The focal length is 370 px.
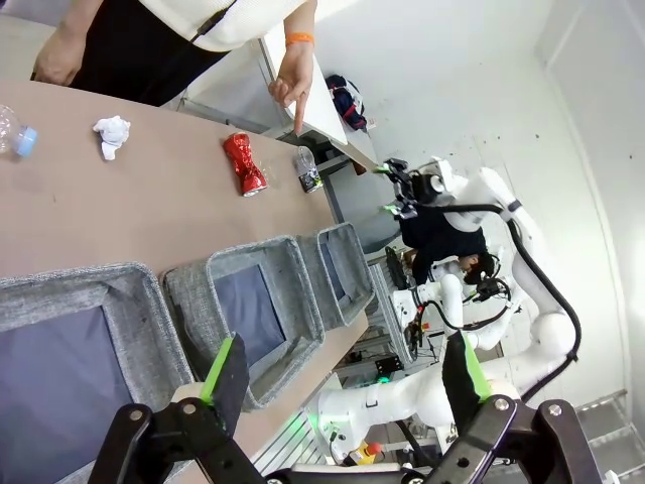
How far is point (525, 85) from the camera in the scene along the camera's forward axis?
9.460ft

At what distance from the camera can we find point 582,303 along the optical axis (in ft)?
9.777

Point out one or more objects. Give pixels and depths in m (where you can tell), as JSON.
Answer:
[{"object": "blue cap", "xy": [26, 143], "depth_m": 0.289}, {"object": "clear plastic cup", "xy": [304, 157]}, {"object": "grey woven fabric basket", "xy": [60, 292]}, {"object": "crushed red can", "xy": [244, 164], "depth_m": 0.708}]

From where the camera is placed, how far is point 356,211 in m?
3.666

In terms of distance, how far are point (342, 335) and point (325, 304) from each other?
0.199m

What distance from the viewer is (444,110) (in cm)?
321.6

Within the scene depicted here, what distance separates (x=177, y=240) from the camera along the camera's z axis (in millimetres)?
526

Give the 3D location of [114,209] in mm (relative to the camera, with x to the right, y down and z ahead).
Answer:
(-279, -50, 430)

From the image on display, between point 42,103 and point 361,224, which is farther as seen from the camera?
point 361,224

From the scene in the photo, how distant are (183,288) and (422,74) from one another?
3.128 m

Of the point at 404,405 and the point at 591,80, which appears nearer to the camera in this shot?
the point at 404,405

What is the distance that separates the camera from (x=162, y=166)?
0.536 metres

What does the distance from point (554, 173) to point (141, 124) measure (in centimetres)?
347.4

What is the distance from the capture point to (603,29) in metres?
1.525

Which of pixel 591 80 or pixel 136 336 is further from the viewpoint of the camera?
pixel 591 80

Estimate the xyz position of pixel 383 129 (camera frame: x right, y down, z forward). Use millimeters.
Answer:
(576, -1153, 3450)

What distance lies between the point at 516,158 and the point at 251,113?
94.77 inches

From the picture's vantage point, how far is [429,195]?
862 millimetres
